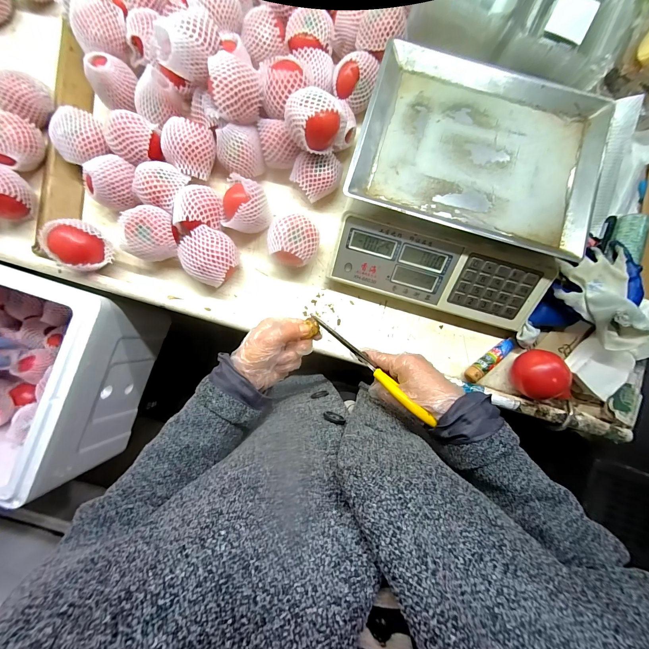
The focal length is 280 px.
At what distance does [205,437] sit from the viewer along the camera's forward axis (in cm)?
31.4

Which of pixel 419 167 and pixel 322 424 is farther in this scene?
pixel 419 167

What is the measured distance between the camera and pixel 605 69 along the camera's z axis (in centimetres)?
41.0

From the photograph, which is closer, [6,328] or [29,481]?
[29,481]

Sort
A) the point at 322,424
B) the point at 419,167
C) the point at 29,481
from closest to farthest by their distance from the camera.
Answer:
the point at 322,424 < the point at 419,167 < the point at 29,481

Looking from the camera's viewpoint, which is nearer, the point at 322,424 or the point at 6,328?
the point at 322,424

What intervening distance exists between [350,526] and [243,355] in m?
0.218

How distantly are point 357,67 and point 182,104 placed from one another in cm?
31.0

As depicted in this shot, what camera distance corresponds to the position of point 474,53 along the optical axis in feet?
1.483

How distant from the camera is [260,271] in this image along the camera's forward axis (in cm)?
51.3

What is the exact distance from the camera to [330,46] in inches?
19.89

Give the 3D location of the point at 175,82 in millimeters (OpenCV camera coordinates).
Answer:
(-258, -421, 489)

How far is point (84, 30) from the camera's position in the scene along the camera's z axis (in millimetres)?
451

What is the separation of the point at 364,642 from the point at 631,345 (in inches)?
20.34

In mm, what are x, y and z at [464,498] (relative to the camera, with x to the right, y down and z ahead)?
(100, 124, 202)

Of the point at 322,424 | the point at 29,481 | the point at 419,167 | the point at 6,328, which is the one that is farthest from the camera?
the point at 6,328

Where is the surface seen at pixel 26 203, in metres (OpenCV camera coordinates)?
(-0.511, -0.206, 0.482)

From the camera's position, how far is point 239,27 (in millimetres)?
488

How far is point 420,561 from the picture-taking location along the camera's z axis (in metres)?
0.132

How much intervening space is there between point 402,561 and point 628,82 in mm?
840

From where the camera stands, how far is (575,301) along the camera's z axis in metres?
0.441

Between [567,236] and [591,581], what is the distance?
397 millimetres

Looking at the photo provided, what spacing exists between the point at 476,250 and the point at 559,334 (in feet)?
0.752
